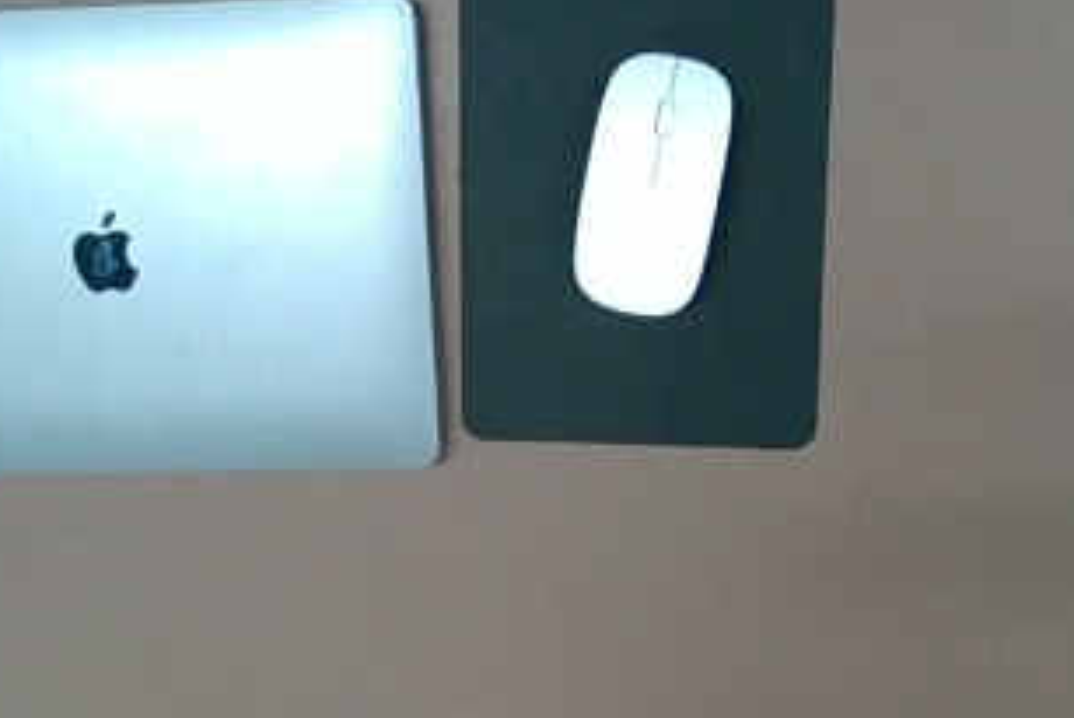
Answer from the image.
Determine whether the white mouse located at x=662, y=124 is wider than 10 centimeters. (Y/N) N.
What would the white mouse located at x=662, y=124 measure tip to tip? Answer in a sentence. It's about 11.4 centimeters long.
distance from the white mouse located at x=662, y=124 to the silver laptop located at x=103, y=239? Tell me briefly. ~26.2 centimeters
